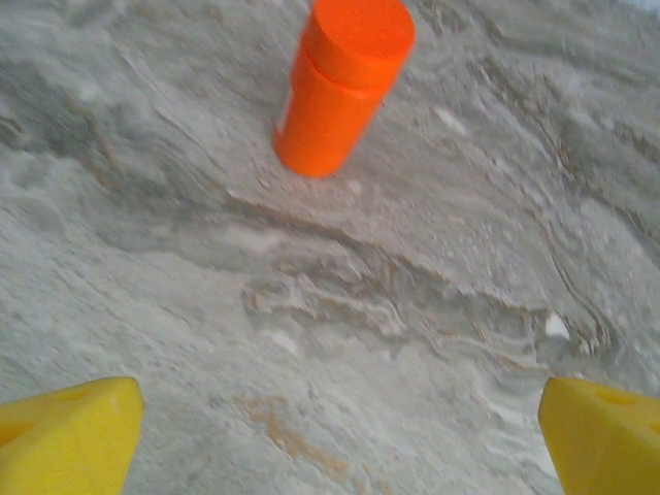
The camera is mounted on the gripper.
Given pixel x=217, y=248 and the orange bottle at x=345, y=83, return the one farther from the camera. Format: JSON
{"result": "pixel x=217, y=248"}
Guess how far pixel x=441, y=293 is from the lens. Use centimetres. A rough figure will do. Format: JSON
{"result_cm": 28}
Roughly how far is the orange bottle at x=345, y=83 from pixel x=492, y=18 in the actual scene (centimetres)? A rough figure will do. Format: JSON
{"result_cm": 30}
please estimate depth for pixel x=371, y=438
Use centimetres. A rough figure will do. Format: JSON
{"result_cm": 23}
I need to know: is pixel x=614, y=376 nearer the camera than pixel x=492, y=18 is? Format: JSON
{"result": true}
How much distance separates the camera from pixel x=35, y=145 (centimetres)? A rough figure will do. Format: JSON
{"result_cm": 23}
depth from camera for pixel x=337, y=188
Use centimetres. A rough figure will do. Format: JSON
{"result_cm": 28}
